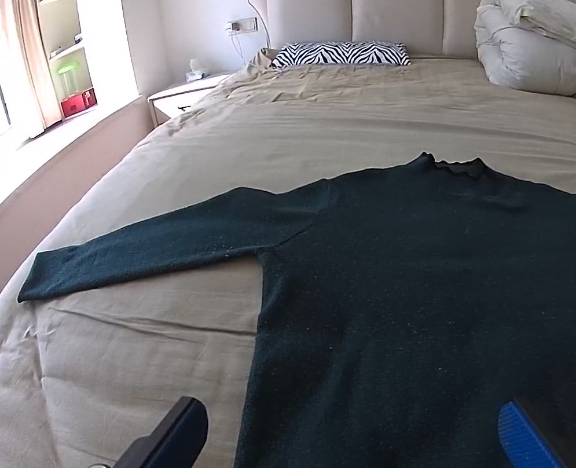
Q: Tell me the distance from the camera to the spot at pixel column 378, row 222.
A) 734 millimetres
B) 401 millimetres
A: B)
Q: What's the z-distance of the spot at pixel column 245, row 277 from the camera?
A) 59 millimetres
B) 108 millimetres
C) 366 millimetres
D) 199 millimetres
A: C)
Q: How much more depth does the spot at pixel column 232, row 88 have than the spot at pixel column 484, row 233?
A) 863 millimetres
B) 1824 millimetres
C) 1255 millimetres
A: A)
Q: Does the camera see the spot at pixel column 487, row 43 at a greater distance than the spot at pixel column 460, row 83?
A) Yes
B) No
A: A)
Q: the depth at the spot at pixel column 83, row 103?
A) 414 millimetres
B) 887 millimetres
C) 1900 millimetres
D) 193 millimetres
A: C)
